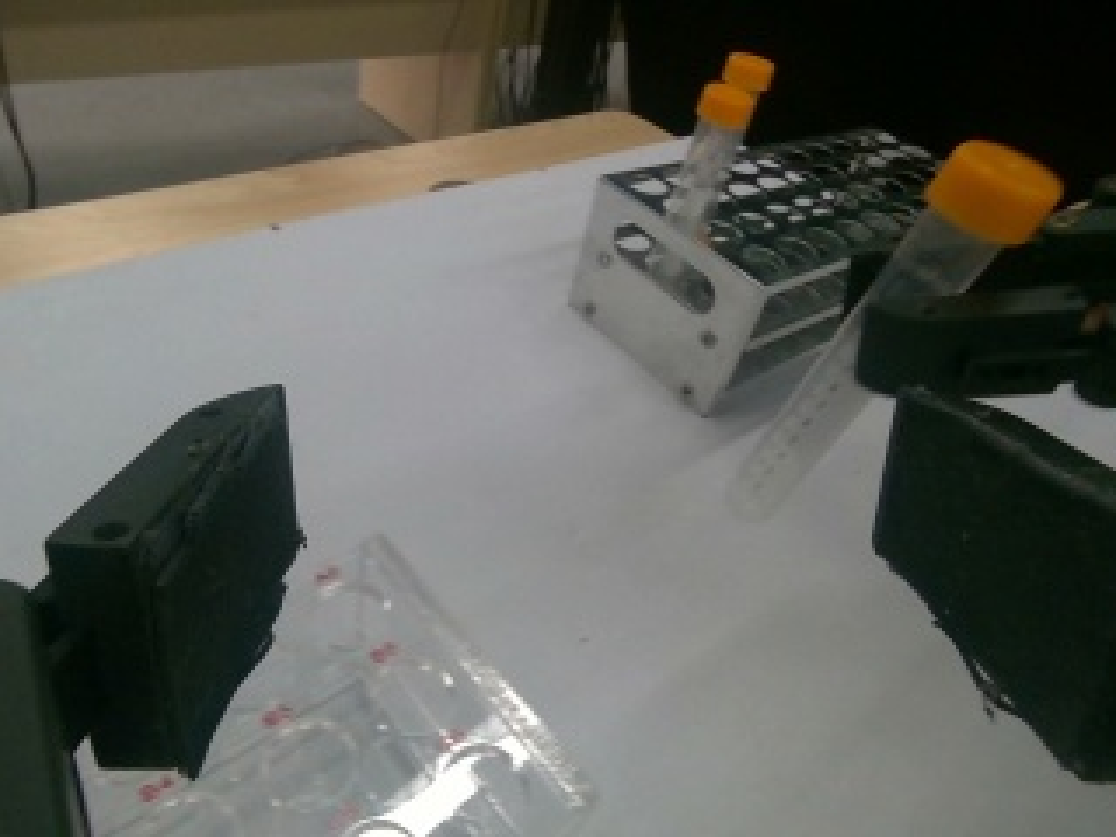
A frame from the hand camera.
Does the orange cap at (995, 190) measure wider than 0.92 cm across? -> Yes
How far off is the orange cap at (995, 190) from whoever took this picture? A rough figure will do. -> 0.14 m
